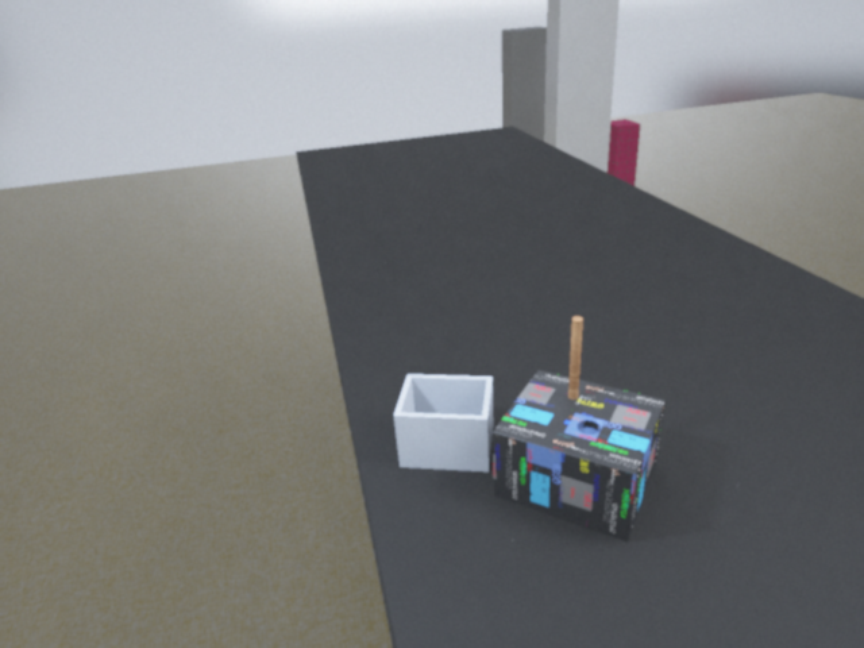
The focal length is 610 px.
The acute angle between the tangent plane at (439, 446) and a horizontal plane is 90°.
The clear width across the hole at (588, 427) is 16 mm.
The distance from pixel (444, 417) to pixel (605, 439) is 120 mm.
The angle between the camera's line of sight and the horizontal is 28°.
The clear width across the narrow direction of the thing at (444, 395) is 50 mm.
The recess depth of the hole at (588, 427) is 7 mm.
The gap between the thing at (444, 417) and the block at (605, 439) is 15 mm.
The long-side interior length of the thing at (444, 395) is 65 mm.
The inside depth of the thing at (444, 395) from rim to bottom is 48 mm.
